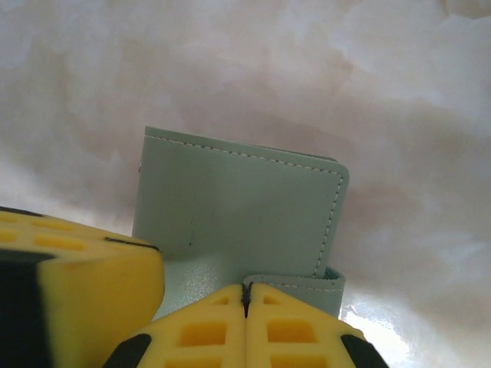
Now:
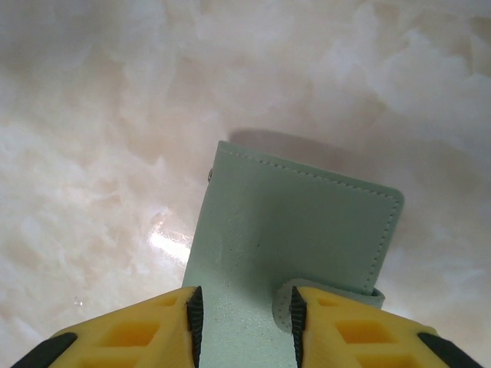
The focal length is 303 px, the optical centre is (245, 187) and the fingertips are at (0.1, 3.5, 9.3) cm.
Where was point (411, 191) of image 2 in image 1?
[393, 162]
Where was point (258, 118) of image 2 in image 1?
[215, 96]
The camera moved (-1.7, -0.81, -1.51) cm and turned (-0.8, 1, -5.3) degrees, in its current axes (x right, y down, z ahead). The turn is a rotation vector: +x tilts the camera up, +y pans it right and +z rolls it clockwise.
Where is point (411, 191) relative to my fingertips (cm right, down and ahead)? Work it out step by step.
Same point in image 1: (393, 162)
Lens distortion: small
With the camera's turn undone = (393, 162) rotated by (0.8, -1, 5.3) degrees = (388, 171)
Shift in x = 388 - 411 = -23 px
Pixels from centre = 388 - 245 = 143 px
Depth = (focal length × move right - pixels from centre × move ahead) / shift = (303 × (-1.7) - 143 × (-1.51)) / (-23) = (-515.1 - (-215.93)) / (-23) = -299.17 / (-23) = 13.0 cm
Right of the camera = (x - centre x) × depth / focal length = (411 - 245) × 13.0 / 303 = 7.1 cm
Down from the camera = (y - centre y) × depth / focal length = (191 - 187) × 13.0 / 303 = 0.2 cm
Offset = (right, down, depth) - fingertips = (7.1, 0.2, 13.0) - (0.1, 3.5, 9.3) = (7.0, -3.3, 3.7) cm
Between the fingers? no
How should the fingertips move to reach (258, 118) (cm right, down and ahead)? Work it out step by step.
Same point in image 1: (215, 96)
Lens distortion: small
With the camera's turn undone = (215, 96) rotated by (0.8, -1, 5.3) degrees = (218, 89)
Shift in x = 218 - 258 = -40 px
Pixels from centre = 218 - 245 = -27 px
Depth = (focal length × move right - pixels from centre × move ahead) / shift = (303 × (-1.7) - (-27) × (-1.51)) / (-40) = (-515.1 - 40.77) / (-40) = -555.87 / (-40) = 13.9 cm
Right of the camera = (x - centre x) × depth / focal length = (258 - 245) × 13.9 / 303 = 0.6 cm
Down from the camera = (y - centre y) × depth / focal length = (118 - 187) × 13.9 / 303 = -3.2 cm
Offset = (right, down, depth) - fingertips = (0.6, -3.2, 13.9) - (0.1, 3.5, 9.3) = (0.5, -6.7, 4.6) cm
Between the fingers? no
